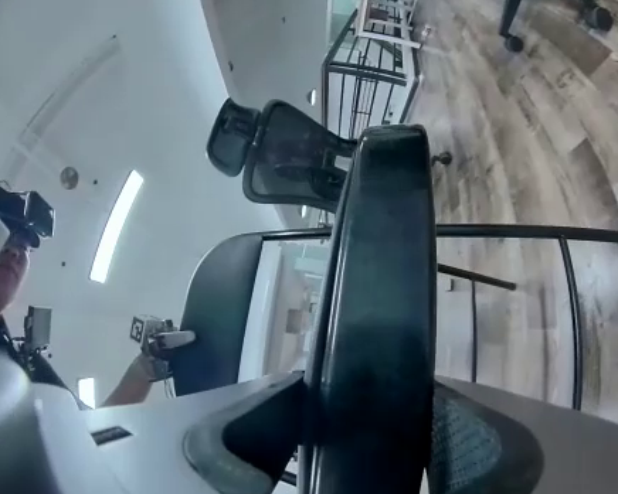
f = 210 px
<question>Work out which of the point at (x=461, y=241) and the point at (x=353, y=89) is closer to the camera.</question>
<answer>point at (x=461, y=241)</answer>
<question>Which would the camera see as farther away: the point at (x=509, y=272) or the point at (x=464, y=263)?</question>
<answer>point at (x=464, y=263)</answer>
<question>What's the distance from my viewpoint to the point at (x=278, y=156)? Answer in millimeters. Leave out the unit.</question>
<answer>941</answer>
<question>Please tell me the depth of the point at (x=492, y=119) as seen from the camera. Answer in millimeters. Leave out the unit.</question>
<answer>581</answer>
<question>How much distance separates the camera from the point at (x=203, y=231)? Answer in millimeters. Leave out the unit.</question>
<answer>4609</answer>
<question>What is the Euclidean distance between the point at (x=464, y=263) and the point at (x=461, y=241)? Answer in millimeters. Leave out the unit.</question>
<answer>107</answer>
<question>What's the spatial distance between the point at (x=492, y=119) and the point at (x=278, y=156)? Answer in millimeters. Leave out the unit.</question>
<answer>896</answer>
